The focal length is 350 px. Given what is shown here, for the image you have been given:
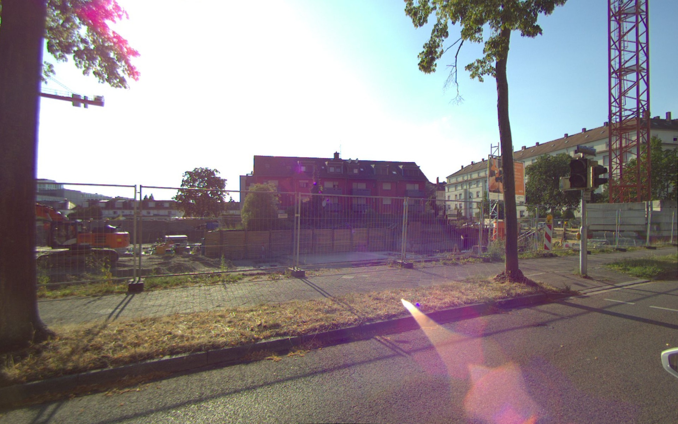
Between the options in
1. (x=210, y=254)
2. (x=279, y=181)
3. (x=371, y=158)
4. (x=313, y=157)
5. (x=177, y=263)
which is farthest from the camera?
(x=371, y=158)

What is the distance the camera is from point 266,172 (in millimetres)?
61395

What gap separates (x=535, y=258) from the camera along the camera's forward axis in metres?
11.8

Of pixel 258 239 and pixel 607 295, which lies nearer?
pixel 607 295

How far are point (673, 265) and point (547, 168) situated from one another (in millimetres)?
38286

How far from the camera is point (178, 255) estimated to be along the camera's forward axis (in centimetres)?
3325

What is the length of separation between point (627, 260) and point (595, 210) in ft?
66.3

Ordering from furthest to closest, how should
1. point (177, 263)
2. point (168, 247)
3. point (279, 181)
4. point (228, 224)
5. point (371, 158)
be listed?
1. point (371, 158)
2. point (279, 181)
3. point (228, 224)
4. point (168, 247)
5. point (177, 263)

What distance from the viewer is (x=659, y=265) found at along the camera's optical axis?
10370 millimetres

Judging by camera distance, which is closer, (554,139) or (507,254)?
(507,254)

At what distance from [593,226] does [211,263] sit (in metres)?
32.0

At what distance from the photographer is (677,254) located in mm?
12602

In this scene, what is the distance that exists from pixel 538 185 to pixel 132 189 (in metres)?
50.7

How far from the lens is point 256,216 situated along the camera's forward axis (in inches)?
1797

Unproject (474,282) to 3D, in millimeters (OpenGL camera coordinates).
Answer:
(2787, -1378, -7309)

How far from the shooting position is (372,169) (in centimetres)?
6867

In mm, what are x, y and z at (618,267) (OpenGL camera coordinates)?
(8369, -1528, -10498)

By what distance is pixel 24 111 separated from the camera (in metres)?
3.66

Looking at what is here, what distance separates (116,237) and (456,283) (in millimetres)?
27812

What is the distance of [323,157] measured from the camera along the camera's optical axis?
69603mm

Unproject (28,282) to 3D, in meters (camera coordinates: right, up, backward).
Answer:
(-19.56, -4.10, -21.75)

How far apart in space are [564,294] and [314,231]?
4079 cm

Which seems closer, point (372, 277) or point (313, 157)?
point (372, 277)
